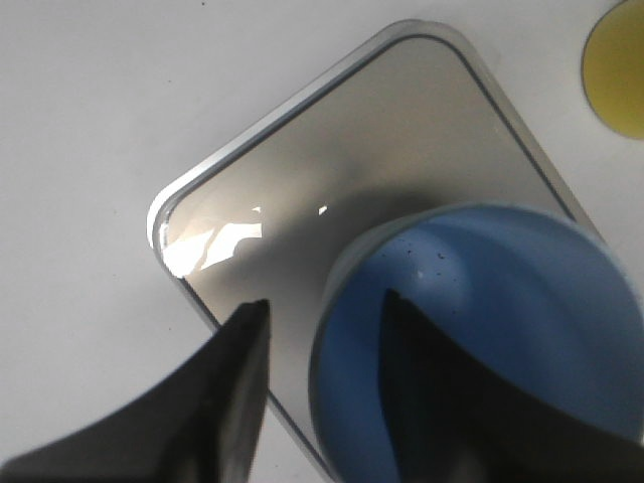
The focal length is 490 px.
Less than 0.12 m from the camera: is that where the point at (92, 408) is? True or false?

false

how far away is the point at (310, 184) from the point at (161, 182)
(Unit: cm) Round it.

around 7 cm

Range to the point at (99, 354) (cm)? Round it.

around 21 cm

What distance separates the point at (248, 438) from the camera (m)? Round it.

around 0.10 m

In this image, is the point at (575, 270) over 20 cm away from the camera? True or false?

false

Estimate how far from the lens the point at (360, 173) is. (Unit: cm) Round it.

around 18 cm

